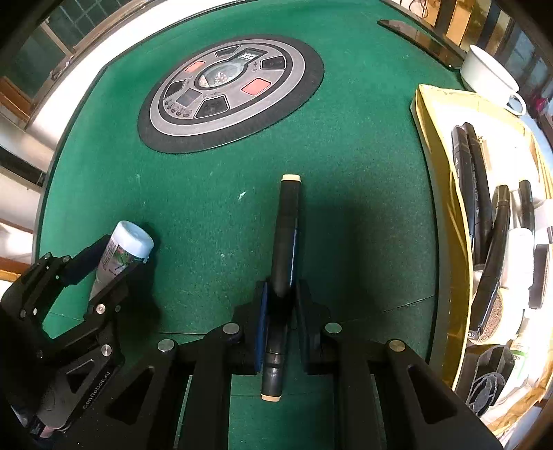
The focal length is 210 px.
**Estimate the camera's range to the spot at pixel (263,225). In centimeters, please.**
Approximately 14.3 centimeters.

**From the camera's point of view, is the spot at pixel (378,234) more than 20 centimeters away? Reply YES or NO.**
NO.

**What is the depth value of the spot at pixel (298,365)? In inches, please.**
Approximately 4.7 inches.

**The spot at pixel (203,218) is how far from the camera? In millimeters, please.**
Approximately 151 millimeters.

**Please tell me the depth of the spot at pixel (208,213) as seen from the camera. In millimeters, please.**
Approximately 151 millimeters.

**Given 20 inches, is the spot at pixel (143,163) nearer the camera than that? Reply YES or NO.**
YES.

